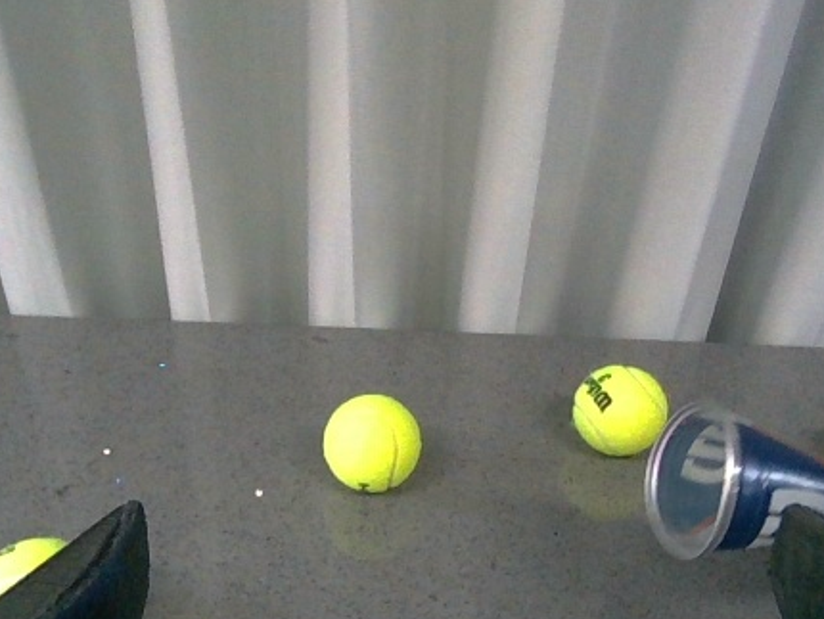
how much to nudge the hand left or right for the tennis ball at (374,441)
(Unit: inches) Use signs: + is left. +0.6
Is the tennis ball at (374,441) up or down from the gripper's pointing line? down
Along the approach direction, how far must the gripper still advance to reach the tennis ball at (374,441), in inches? 13.4
